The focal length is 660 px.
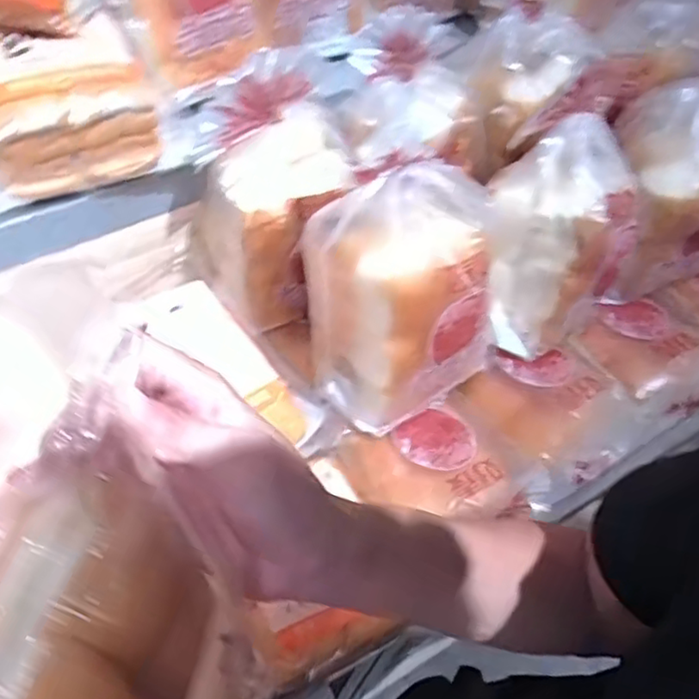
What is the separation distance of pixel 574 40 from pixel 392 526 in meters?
0.55

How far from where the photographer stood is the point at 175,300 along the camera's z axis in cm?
57.4

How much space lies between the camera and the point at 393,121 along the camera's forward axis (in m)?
0.61

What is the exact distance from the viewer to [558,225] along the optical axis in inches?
23.63

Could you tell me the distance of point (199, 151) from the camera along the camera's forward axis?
1.856 ft

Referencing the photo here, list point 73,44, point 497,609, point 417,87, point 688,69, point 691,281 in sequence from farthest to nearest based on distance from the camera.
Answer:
point 691,281, point 688,69, point 417,87, point 73,44, point 497,609

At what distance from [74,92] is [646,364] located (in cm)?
59.4

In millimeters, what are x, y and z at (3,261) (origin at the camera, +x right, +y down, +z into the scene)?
(-316, -79, 578)

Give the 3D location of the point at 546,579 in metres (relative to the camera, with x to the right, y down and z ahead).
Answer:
(0.113, 0.135, 0.388)

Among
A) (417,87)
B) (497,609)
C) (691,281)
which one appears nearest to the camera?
(497,609)

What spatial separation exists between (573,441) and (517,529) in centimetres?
25.6

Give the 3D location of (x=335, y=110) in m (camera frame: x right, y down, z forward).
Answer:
(-0.015, -0.208, 0.596)

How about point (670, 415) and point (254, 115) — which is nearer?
point (254, 115)

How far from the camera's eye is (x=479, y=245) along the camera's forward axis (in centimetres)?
52.1

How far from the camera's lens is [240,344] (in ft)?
1.87

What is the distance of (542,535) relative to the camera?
396 mm

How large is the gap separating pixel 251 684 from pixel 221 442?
344 mm

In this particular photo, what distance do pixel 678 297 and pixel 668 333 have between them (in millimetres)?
85

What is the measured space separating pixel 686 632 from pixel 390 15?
53.3 centimetres

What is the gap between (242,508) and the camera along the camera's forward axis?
252 mm

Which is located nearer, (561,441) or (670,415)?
(561,441)

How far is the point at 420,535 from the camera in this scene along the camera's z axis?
1.082 feet

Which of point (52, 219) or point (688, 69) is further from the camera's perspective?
point (688, 69)
